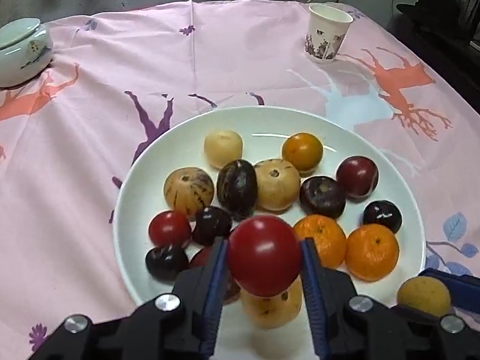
**Suppose a sound pulse were emitted from the camera. Which would it hit later, the glossy round red fruit at x=263, y=254 or the paper cup?**
the paper cup

**If the two vertical halves of the frame changed places, would the paper cup be found to the left of the centre line?**
yes

**If a level laser beam moves downward across the image from its top, which of the paper cup or the glossy round red fruit at x=263, y=254 does it cross first?**
the paper cup

**If this image loads line by line from the bottom up, which of the paper cup or the glossy round red fruit at x=263, y=254 appears on screen first?**
the glossy round red fruit

